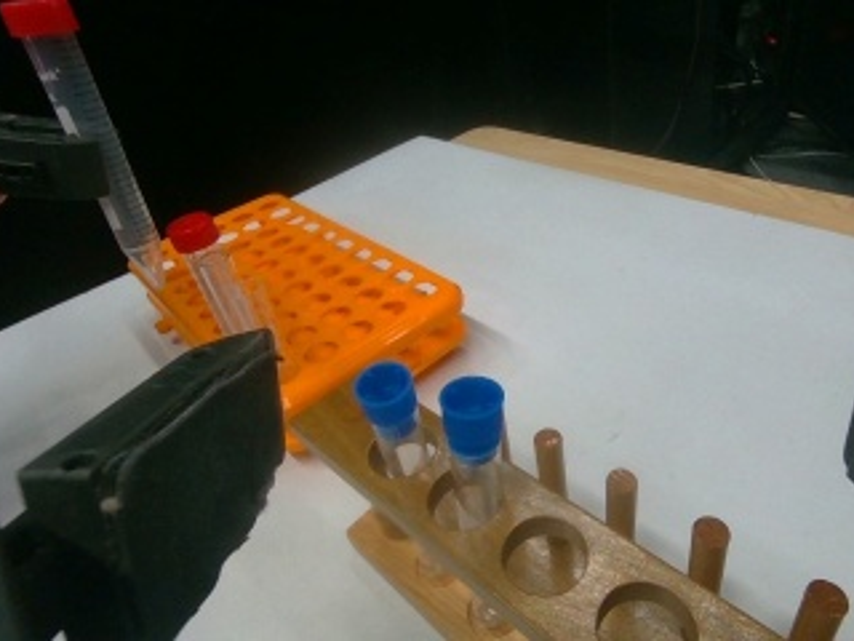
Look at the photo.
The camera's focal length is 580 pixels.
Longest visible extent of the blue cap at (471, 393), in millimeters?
It measures roughly 21mm.
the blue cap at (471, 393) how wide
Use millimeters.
The blue cap at (471, 393): about 14mm.
